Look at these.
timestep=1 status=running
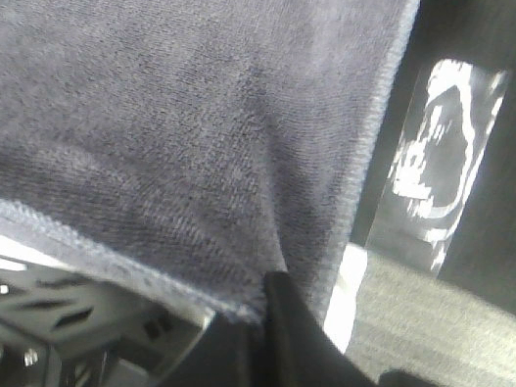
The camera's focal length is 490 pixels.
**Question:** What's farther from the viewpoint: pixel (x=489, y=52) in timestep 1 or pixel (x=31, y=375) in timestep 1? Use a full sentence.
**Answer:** Of pixel (x=489, y=52) in timestep 1 and pixel (x=31, y=375) in timestep 1, the one farther from the camera is pixel (x=31, y=375) in timestep 1.

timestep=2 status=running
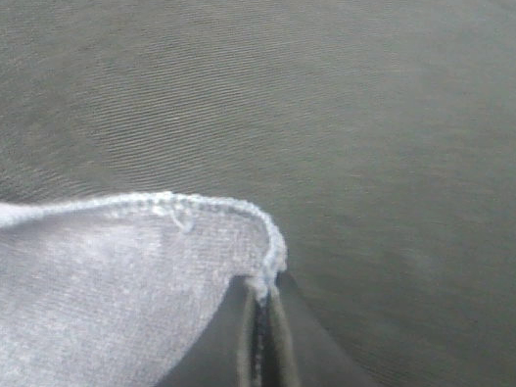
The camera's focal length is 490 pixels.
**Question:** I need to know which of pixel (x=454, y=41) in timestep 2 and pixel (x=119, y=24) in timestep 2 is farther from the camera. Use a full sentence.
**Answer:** Depth comparison of pixel (x=454, y=41) in timestep 2 and pixel (x=119, y=24) in timestep 2: the farther is pixel (x=454, y=41) in timestep 2.

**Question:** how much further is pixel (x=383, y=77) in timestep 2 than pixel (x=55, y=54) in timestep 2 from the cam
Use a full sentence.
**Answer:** Along the optical axis, pixel (x=383, y=77) in timestep 2 is offset behind pixel (x=55, y=54) in timestep 2 by 2.3in.

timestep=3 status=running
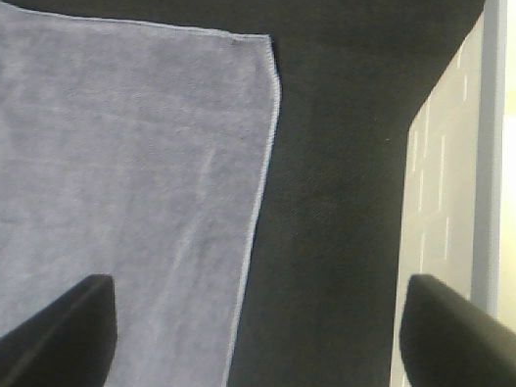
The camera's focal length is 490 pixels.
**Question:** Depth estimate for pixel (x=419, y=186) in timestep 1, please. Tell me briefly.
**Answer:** Pixel (x=419, y=186) in timestep 1 sits 11.3in from the camera.

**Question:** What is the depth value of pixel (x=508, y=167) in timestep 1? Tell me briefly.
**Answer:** The depth of pixel (x=508, y=167) in timestep 1 is 10.6in.

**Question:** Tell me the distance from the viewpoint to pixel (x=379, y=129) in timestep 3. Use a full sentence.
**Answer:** Seen from the camera, pixel (x=379, y=129) in timestep 3 lies at a depth of 17.4in.

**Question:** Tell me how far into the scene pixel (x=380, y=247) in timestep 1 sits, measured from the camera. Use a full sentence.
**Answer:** Pixel (x=380, y=247) in timestep 1 has a depth from the camera of 12.0in.

